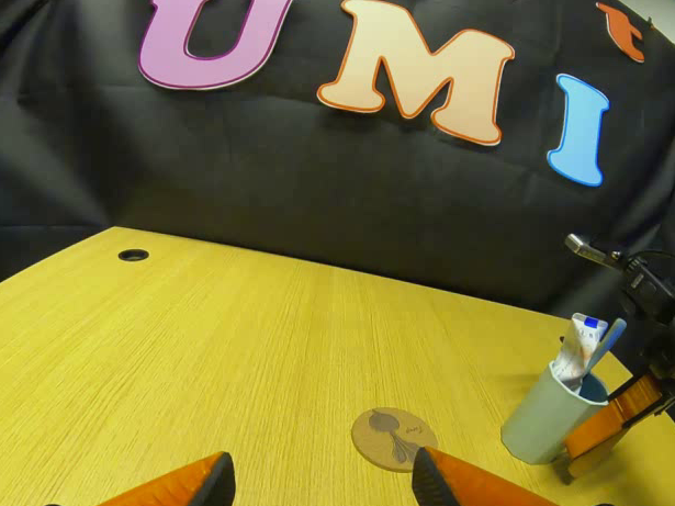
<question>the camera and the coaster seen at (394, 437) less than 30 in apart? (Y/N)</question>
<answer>Y</answer>
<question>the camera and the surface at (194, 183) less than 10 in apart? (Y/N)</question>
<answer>N</answer>
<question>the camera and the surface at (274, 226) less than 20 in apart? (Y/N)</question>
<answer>N</answer>
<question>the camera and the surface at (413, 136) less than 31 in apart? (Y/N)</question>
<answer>Y</answer>
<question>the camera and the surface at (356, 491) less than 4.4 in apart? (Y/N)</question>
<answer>N</answer>
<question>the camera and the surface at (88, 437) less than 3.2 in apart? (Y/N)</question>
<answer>N</answer>
